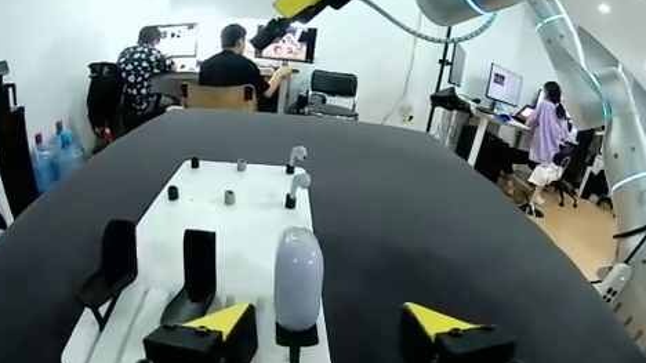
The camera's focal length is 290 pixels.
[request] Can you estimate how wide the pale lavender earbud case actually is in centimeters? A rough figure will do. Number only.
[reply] 2
